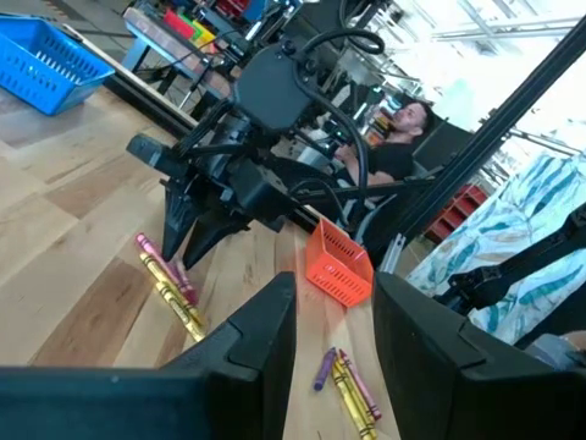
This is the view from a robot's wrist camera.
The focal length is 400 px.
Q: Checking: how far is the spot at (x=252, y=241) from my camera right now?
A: 59 cm
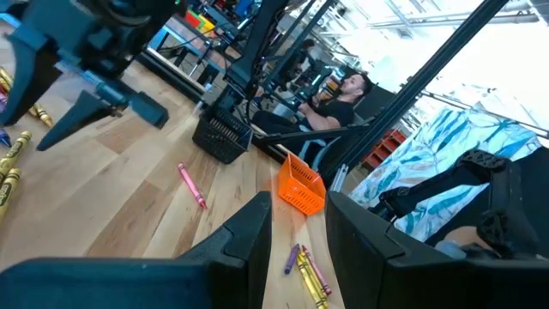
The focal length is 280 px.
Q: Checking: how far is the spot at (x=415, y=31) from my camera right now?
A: 385 cm
